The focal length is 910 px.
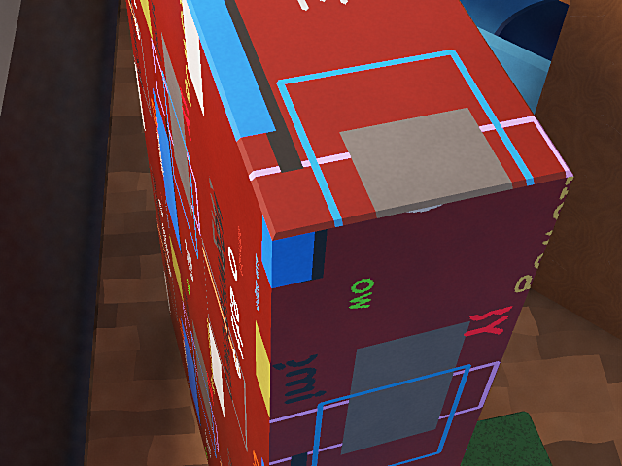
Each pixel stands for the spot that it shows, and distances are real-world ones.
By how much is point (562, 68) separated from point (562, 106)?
2.0 cm

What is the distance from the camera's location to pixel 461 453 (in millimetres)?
236

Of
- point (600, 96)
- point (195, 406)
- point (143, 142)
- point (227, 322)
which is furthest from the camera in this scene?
point (143, 142)

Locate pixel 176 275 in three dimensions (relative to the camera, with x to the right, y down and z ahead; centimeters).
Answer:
(-5.5, 1.7, 37.1)

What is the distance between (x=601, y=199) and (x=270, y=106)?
0.30 metres

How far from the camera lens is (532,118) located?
161mm

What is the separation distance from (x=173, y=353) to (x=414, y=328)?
30.8cm

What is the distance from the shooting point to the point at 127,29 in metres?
0.63

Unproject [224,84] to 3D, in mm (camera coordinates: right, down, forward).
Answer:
(-16, -26, 163)

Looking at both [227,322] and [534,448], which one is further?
[534,448]

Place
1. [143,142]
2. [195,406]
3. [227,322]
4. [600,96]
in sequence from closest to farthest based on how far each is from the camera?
1. [227,322]
2. [600,96]
3. [195,406]
4. [143,142]

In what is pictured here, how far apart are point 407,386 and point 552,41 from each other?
45.0 cm

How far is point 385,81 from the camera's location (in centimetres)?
16.5

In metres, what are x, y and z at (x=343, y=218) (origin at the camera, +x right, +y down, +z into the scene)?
(0.005, -0.002, 0.145)

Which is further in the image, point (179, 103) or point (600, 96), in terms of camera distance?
point (600, 96)

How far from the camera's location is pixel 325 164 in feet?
0.50

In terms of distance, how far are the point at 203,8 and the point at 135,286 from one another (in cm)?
33.4

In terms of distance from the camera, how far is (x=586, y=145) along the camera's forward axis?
16.32 inches

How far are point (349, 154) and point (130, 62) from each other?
1.582ft

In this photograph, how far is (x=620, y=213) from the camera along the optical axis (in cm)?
42.8

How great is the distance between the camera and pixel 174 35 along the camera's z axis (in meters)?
0.21

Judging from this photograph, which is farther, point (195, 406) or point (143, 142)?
point (143, 142)

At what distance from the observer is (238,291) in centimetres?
19.4
